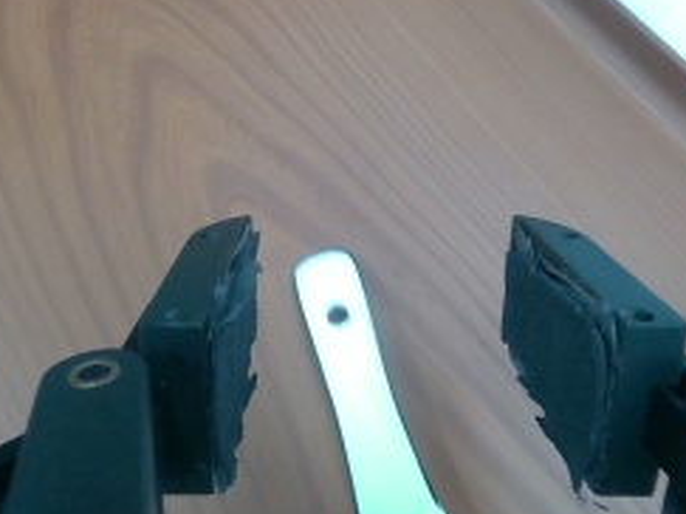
How far off is the point at [455, 453] from whoever took this picture? Reply in plain English. About 6.1 inches from the camera.
If you stretched a string from the point at [77, 100] straight to the point at [642, 168], how long would it be? Reply in plain English. About 6.9 inches, straight-line.
Is the point at [241, 35] out past 4 inches from the camera? Return a boolean. true
Find the distance between the point at [241, 35] and the point at [295, 252]. Reply in plain English. About 3.1 inches.
Now find how far the point at [286, 201] is from the point at [455, 453]. Reply in plain English. 3.2 inches
What is the depth value of the point at [286, 201]? Reply in plain English. 7.1 inches, roughly.
